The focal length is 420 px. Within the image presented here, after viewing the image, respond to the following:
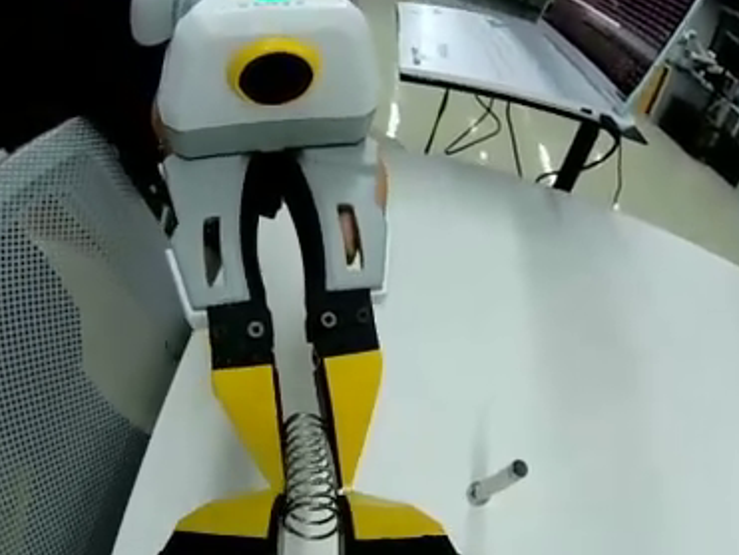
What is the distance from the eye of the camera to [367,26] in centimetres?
11.2

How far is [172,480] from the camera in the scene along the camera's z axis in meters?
0.216

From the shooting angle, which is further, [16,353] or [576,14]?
[576,14]

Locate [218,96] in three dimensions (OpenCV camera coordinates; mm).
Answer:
(-45, -58, 117)

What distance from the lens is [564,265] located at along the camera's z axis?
42.3 cm

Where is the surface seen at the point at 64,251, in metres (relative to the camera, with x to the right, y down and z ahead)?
(-0.178, -0.019, 0.202)

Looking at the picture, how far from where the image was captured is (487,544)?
0.224m

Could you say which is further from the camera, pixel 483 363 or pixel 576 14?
pixel 576 14

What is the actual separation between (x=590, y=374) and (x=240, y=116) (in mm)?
342

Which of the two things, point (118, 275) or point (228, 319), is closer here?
point (228, 319)

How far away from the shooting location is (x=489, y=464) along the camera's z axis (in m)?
0.263

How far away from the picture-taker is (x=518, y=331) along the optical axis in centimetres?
34.9

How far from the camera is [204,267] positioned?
0.138 m

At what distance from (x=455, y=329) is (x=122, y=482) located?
0.280 metres

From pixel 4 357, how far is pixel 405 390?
25.9cm

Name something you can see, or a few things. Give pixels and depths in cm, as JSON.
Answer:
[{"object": "spring", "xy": [311, 464], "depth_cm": 12.4}]

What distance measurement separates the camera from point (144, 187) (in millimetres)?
257

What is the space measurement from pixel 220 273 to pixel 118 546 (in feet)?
0.619
